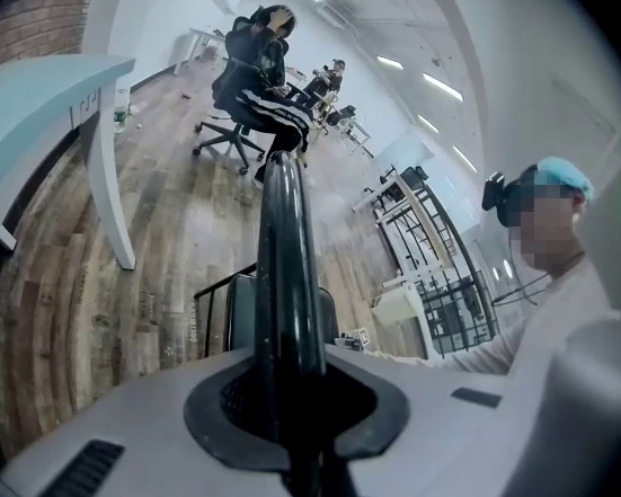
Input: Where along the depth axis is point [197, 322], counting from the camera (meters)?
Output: Around 0.614 m
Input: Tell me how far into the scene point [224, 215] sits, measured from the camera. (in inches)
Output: Around 38.7 in
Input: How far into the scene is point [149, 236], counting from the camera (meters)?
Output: Around 0.621 m
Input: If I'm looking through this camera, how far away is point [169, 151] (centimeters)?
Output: Around 90.3 cm
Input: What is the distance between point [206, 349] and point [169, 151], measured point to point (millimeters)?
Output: Around 1328 mm
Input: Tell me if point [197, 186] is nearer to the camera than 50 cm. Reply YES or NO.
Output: NO
